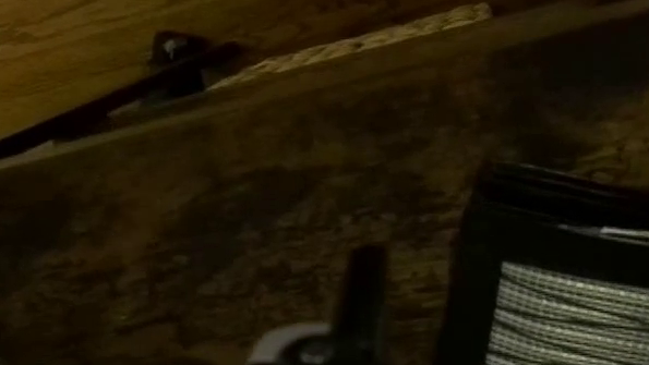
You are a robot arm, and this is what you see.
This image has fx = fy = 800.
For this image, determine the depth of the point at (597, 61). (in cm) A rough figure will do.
Approximately 27 centimeters.

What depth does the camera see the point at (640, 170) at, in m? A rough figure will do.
Approximately 0.27 meters.

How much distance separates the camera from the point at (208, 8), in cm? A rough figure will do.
Approximately 118 centimeters.

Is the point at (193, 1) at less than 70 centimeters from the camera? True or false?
False.

